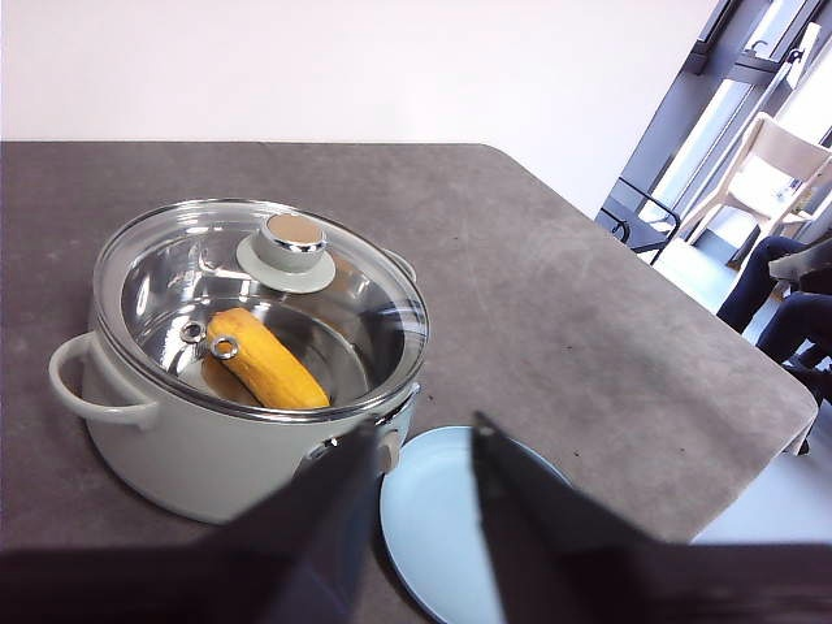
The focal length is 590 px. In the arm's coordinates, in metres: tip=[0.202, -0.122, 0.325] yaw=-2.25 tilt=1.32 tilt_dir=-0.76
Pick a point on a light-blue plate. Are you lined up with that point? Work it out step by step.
Light-blue plate: pixel (436, 521)
Spot straight below the gripper: below the image
Error right in the image ~ 0.108 m
Error up in the image ~ 0.200 m
Image right, in the arm's axes = (cos(yaw), sin(yaw)) = (cos(-2.25), sin(-2.25)) = (-0.628, -0.778)
Image up, in the arm's axes = (-sin(yaw), cos(yaw)) = (0.778, -0.628)
Move = error right * image right + error up * image up = 0.108 * (-0.628, -0.778) + 0.200 * (0.778, -0.628) = (0.088, -0.210) m
New position = tip + move = (0.202, -0.122) + (0.088, -0.210) = (0.290, -0.332) m
Distance to move = sqrt(0.088**2 + (-0.210)**2) = 0.228 m
Lined up (within 0.02 m)? 0.228 >= 0.02, so no
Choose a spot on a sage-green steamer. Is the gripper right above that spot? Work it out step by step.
Sage-green steamer: pixel (196, 443)
Spot straight below the gripper: below the image
Error right in the image ~ -0.078 m
Error up in the image ~ 0.154 m
Image right, in the arm's axes = (cos(yaw), sin(yaw)) = (cos(-2.25), sin(-2.25)) = (-0.628, -0.778)
Image up, in the arm's axes = (-sin(yaw), cos(yaw)) = (0.778, -0.628)
Move = error right * image right + error up * image up = -0.078 * (-0.628, -0.778) + 0.154 * (0.778, -0.628) = (0.169, -0.036) m
New position = tip + move = (0.202, -0.122) + (0.169, -0.036) = (0.371, -0.158) m
Distance to move = sqrt(0.169**2 + (-0.036)**2) = 0.173 m
Lined up (within 0.02 m)? 0.173 >= 0.02, so no
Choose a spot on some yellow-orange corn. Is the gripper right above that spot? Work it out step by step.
Yellow-orange corn: pixel (267, 360)
Spot straight below the gripper: below the image
Error right in the image ~ -0.055 m
Error up in the image ~ 0.250 m
Image right, in the arm's axes = (cos(yaw), sin(yaw)) = (cos(-2.25), sin(-2.25)) = (-0.628, -0.778)
Image up, in the arm's axes = (-sin(yaw), cos(yaw)) = (0.778, -0.628)
Move = error right * image right + error up * image up = -0.055 * (-0.628, -0.778) + 0.250 * (0.778, -0.628) = (0.229, -0.114) m
New position = tip + move = (0.202, -0.122) + (0.229, -0.114) = (0.431, -0.236) m
Distance to move = sqrt(0.229**2 + (-0.114)**2) = 0.256 m
Lined up (within 0.02 m)? 0.256 >= 0.02, so no
